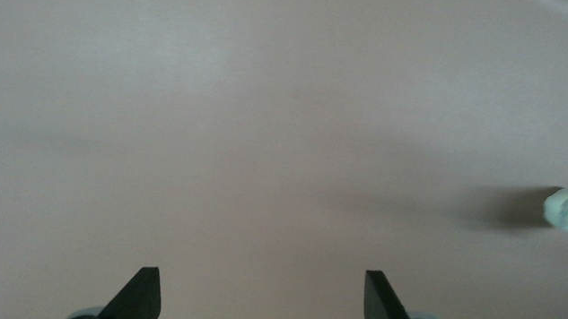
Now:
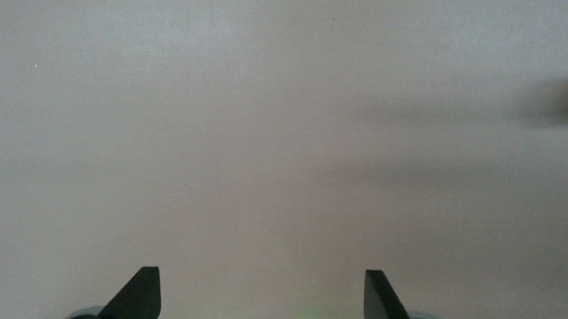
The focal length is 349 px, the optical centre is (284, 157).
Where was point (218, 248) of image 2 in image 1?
hidden
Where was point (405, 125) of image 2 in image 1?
[348, 207]
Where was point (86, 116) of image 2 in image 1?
[32, 145]
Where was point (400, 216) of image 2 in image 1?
[332, 294]
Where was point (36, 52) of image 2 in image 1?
out of view
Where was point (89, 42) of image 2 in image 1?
[49, 74]
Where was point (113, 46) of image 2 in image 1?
[73, 82]
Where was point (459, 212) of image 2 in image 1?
hidden
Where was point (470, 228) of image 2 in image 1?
hidden
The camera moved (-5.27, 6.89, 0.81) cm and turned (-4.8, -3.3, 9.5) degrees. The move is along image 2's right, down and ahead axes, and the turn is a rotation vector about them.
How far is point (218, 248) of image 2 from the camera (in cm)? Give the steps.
Match in image 1: hidden, so can't triangulate
Estimated depth ≈ 66.9 cm
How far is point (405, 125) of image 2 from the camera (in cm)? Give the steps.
Match in image 1: (348, 207)
Lens distortion: small
Corrected for the turn = (348, 207) rotated by (4.8, 3.3, -9.5) degrees = (373, 165)
Shift in y = 165 - 125 = 40 px
Pixels from centre = 165 - 157 = 8 px
Depth = (focal length * move down - pixels from centre * move ahead) / shift = (349 * 6.89 - 8 * 0.81) / 40 = (2404.61 - 6.48) / 40 = 2398.13 / 40 = 60.0 cm
